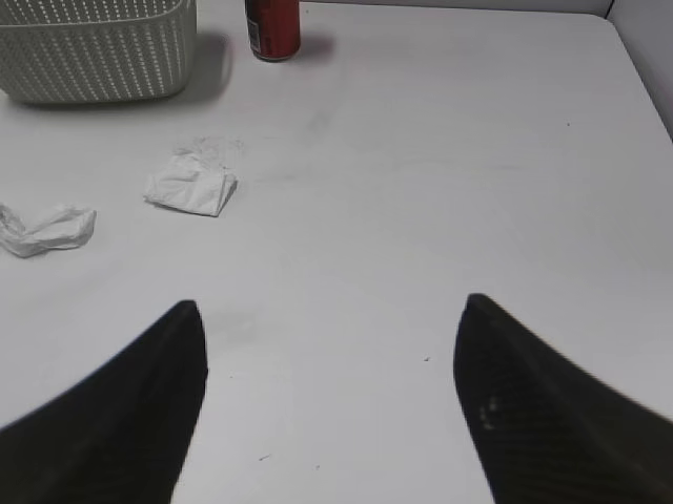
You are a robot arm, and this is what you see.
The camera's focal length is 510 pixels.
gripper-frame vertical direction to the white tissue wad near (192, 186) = Down
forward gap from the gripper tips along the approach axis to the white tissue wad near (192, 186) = 0.306 m
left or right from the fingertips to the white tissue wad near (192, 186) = Left
